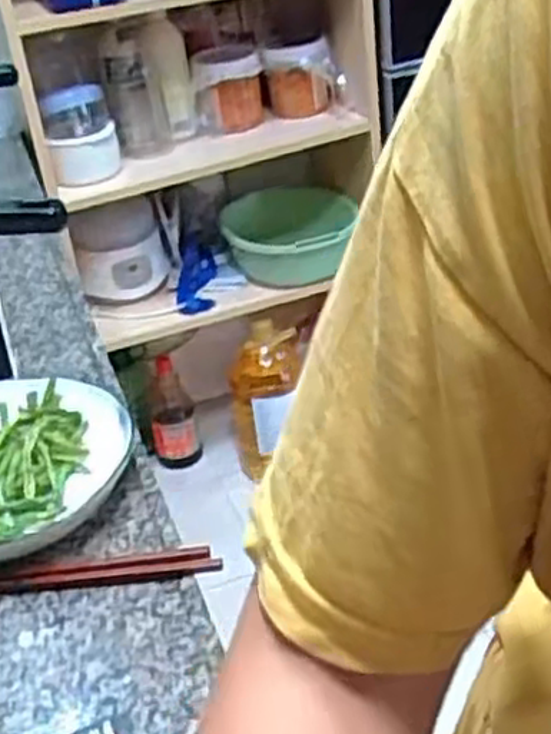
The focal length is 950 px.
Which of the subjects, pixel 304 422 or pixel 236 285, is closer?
pixel 304 422

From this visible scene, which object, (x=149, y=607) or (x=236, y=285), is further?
(x=236, y=285)

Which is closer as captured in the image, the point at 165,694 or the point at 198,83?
the point at 165,694

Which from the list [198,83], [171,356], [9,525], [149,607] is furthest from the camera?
[171,356]

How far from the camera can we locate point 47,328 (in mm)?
1066

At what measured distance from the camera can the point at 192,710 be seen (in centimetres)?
61.0

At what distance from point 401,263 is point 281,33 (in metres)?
1.67

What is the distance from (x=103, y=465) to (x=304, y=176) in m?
1.22

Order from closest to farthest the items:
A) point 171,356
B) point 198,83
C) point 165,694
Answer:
point 165,694, point 198,83, point 171,356

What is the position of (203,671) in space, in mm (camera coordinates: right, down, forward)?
(-47, 201, 634)

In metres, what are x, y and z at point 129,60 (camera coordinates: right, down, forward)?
(-0.269, -0.566, 1.752)

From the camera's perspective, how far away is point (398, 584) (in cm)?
28.4

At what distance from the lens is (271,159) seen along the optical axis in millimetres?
1818

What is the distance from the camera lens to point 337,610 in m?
0.30

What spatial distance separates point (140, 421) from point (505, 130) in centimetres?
192.3

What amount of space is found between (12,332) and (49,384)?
0.20m

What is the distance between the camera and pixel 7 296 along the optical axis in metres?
1.14

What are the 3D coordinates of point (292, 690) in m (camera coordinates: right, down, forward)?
(0.006, 0.107, 0.318)

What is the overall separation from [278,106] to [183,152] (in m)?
0.21

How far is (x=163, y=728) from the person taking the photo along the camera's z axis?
1.963ft

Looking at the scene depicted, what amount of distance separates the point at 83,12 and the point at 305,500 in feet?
4.78

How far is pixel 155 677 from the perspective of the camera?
2.080ft

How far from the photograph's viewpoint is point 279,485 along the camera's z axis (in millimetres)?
312
